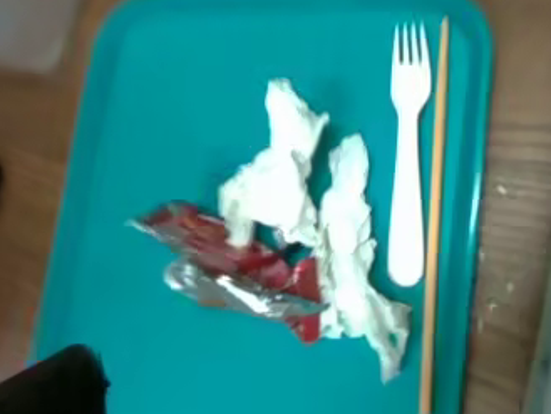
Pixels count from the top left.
1. Which side of the fork at (406,165) needs a block so the red-and-silver wrapper at (225,272) can't slide sideways into it, left or right, from the camera's view?
left
2. If the arm must stay on the far side of the wooden stick at (434,213) from the red-and-silver wrapper at (225,272), which side of the wooden stick at (434,213) should it be on, right or left?
right
